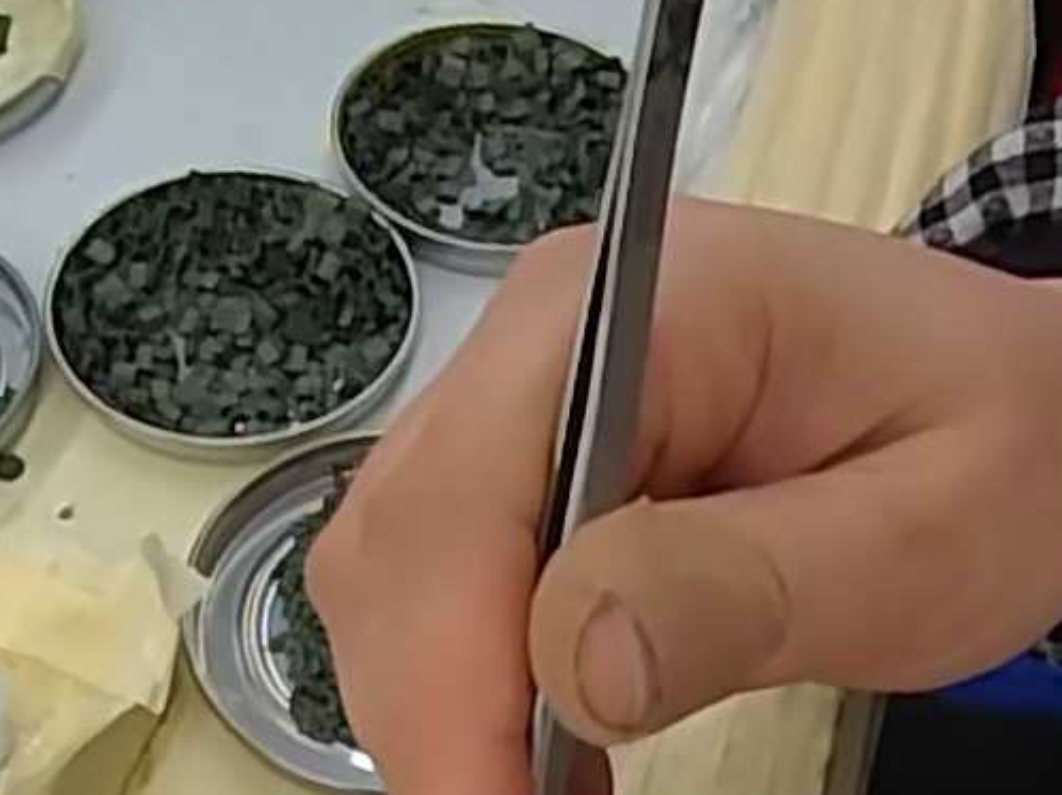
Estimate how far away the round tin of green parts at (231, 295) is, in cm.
32.5
